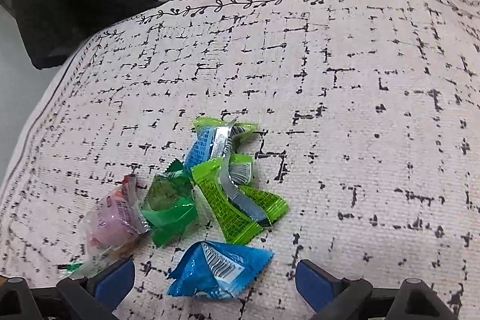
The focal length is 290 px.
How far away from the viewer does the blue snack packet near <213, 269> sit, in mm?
I'd say 150 millimetres.

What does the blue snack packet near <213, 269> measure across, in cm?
Roughly 3.1 centimetres.

